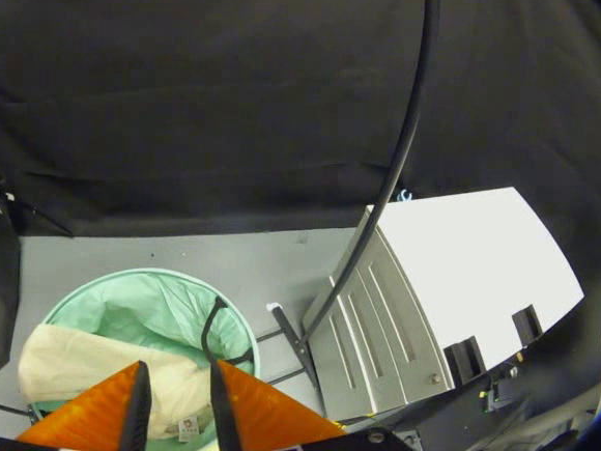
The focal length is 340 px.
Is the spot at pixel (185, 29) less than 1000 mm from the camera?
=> Yes
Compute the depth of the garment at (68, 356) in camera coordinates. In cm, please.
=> It's about 47.5 cm away.
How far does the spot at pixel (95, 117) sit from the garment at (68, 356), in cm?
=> It comes to 75.6 cm.
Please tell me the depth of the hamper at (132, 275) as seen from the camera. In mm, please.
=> It's roughly 595 mm from the lens.
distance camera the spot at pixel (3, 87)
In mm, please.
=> The depth is 573 mm.
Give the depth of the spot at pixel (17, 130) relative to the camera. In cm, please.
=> I'd estimate 70.9 cm.
